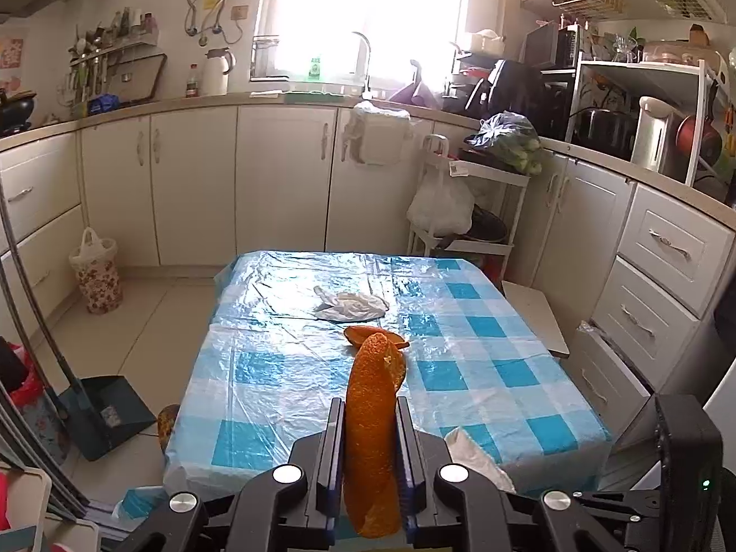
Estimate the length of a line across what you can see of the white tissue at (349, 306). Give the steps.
Physical size ≈ 9.9 cm
Edge pixels: (321, 302), (384, 313)
Apparent size = √((384 - 321)² + (313 - 302)²) = 64 px
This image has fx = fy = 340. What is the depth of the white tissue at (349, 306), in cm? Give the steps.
Distance = focal length × physical size / apparent size = 340 × 9.9 / 64 = 52.6 cm
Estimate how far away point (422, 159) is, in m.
1.175
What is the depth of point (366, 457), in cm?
10.4
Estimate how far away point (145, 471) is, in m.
0.640
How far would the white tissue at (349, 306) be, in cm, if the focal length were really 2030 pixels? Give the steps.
Distance = focal length × physical size / apparent size = 2030 × 9.9 / 64 = 314.0 cm
